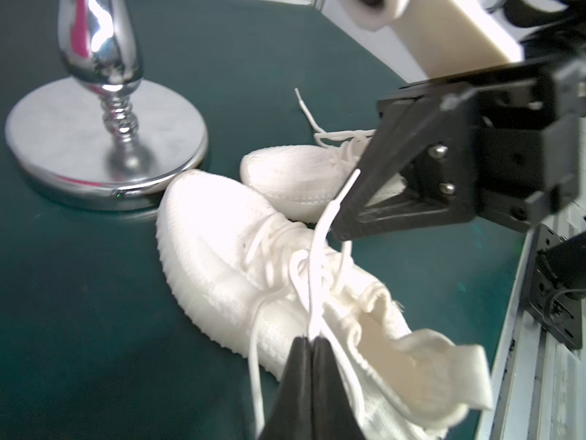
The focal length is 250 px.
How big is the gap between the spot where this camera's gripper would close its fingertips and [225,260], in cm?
9.8

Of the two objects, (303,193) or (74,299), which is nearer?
(74,299)

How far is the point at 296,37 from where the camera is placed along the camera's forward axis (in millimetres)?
516

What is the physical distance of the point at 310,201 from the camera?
229 millimetres

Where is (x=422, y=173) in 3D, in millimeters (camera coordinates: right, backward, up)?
(71, -128, 24)

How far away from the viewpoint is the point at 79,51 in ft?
0.496

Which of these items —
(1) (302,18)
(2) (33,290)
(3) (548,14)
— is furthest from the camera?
(1) (302,18)

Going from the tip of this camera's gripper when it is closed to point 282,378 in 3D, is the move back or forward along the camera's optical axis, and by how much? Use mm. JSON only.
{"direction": "back", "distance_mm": 20}

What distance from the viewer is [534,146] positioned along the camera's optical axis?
9.3 cm

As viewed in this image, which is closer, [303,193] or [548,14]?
[548,14]

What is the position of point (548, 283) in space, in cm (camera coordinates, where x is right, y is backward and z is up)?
(32.9, -29.1, -7.7)

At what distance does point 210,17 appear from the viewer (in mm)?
439

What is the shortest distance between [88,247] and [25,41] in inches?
9.91

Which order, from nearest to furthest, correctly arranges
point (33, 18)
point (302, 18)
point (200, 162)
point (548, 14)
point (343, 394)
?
point (343, 394) < point (548, 14) < point (200, 162) < point (33, 18) < point (302, 18)

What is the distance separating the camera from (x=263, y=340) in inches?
6.10

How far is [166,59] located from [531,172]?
1.307 feet

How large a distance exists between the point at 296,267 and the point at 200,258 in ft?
0.223

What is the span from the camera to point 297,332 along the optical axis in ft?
0.508

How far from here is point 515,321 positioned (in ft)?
0.855

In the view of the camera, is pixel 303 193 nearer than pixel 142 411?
No

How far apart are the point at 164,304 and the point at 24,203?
0.399 feet

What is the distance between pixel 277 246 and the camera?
6.79 inches

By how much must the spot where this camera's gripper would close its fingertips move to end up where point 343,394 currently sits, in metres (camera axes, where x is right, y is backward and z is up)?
(0.006, 0.029, 0.003)

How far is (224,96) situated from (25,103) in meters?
0.181

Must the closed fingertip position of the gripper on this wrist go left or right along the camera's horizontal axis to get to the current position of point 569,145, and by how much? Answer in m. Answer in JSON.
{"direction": "right", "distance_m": 0.109}

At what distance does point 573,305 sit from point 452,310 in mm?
186

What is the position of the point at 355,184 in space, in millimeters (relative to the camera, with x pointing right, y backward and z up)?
(35, -131, 18)
